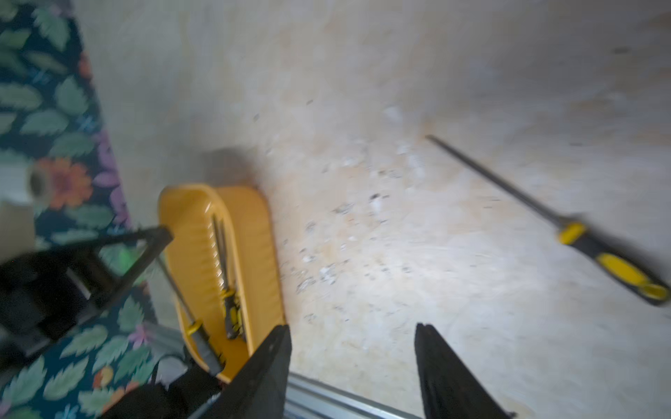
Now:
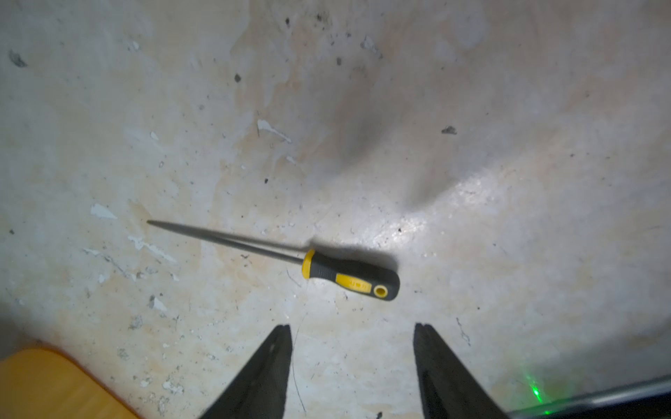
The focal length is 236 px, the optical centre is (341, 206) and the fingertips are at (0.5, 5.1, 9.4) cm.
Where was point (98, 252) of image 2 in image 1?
[362, 142]
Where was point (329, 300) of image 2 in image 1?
[552, 277]
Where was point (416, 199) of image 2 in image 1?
out of view
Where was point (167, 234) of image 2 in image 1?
[435, 152]
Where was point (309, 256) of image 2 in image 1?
[579, 225]
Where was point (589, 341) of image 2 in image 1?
out of view
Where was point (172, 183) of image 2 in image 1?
[477, 113]
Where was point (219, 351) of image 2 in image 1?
[396, 267]
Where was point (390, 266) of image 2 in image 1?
[659, 273]
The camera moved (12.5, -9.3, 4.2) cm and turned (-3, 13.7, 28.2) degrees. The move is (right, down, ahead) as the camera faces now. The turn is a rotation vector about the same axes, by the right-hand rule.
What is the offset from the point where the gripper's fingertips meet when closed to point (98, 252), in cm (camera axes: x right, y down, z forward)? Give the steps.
Same point in image 1: (362, 142)
Lens distortion: small
With the camera's turn undone = (362, 142) rotated by (3, -13.7, -28.2) degrees = (270, 139)
Shift in x = 270 - 98 = 172 px
Pixels from centre = 270 - 341 = -71 px
Depth = (focal length * move right - pixels from centre * move ahead) / shift = (236 * 12.5 - (-71) * 4.2) / 172 = (2950 - (-298.2)) / 172 = 3248.2 / 172 = 18.9 cm
Right of the camera ~ -19.7 cm
Down from the camera ~ 3.5 cm
From the fingertips = (right, down, depth) - fingertips = (-19.7, 3.5, 18.9) - (0.5, 5.1, 9.4) = (-20.2, -1.6, 9.5) cm
Is that point where the fingertips would close? no
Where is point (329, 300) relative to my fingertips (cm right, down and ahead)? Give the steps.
Same point in image 1: (552, 277)
Lens distortion: small
With the camera's turn undone = (552, 277) rotated by (3, -13.7, -28.2) degrees = (472, 176)
Shift in x = 472 - 329 = 143 px
Pixels from centre = 472 - 341 = 131 px
Depth = (focal length * move right - pixels from centre * move ahead) / shift = (236 * 12.5 - 131 * 4.2) / 143 = (2950 - 550.2) / 143 = 2399.8 / 143 = 16.8 cm
Right of the camera ~ -0.8 cm
Down from the camera ~ 6.3 cm
From the fingertips = (right, down, depth) - fingertips = (-0.8, 6.3, 16.8) - (0.5, 5.1, 9.4) = (-1.3, 1.2, 7.4) cm
Is that point where the fingertips would close? no
